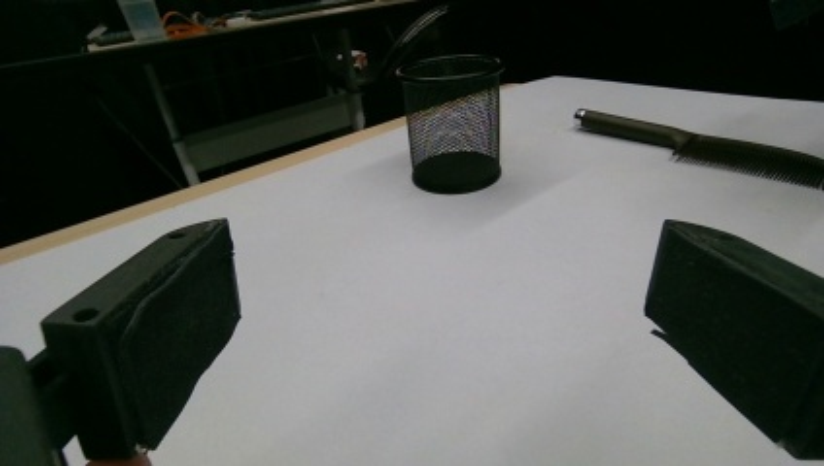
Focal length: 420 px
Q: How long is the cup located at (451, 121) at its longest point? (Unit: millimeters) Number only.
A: 121
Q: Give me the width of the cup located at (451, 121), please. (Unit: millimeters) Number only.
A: 77
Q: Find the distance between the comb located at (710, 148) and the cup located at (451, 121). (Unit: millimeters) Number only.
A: 235
